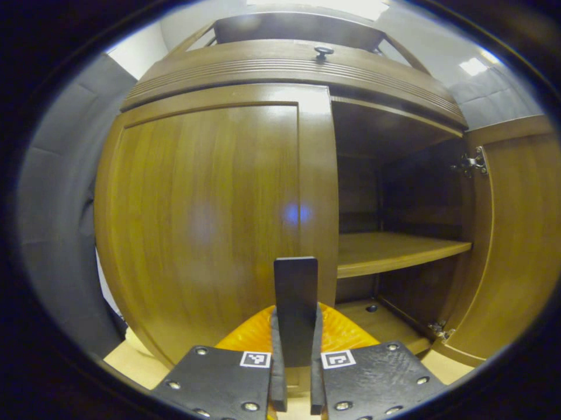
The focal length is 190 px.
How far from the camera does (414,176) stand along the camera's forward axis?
0.387m

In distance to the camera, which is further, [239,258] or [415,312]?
[415,312]

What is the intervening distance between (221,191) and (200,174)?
29 mm

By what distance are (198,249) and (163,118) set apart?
17.2 centimetres

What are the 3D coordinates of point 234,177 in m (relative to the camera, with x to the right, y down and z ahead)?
(-0.041, -0.033, 0.160)

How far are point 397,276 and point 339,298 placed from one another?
221mm

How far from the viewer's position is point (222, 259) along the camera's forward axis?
157 mm

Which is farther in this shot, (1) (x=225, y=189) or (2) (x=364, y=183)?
(2) (x=364, y=183)

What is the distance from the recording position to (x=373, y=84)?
176 mm

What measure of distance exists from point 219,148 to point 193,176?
38 mm

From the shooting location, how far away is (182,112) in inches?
6.28

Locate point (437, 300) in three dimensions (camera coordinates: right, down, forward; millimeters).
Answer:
(360, 239, 268)

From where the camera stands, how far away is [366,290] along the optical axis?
0.570 m

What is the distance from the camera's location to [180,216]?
0.157 metres

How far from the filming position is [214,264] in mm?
156

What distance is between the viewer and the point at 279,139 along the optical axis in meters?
0.162
